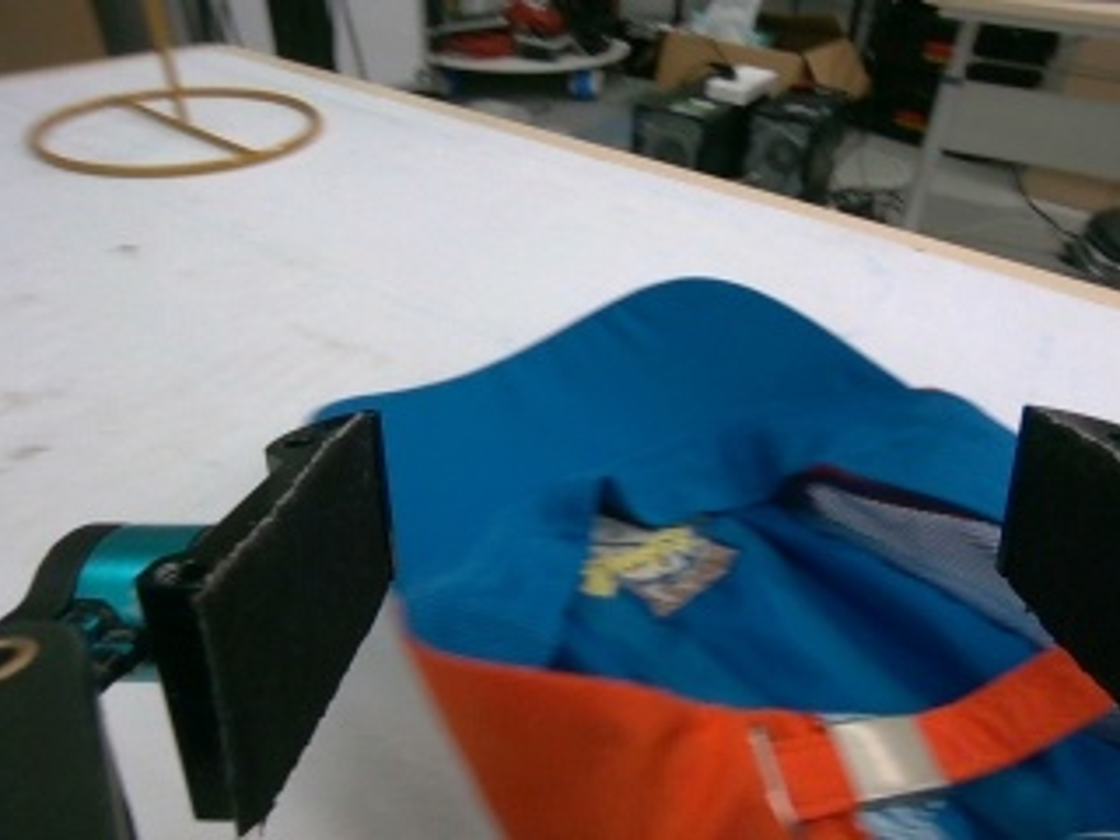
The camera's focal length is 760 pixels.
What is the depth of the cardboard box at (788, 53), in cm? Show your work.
Actual span ≈ 66.1 cm
Endpoints: (664, 49), (860, 56)
Span in the image = √((860 - 664)² + (56 - 49)²) = 196 px
Depth = focal length · actual span / span in the image = 760 · 66.1 / 196 = 256.3 cm
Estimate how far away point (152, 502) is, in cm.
21.9
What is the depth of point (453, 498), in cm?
22.1
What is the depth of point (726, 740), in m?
0.138
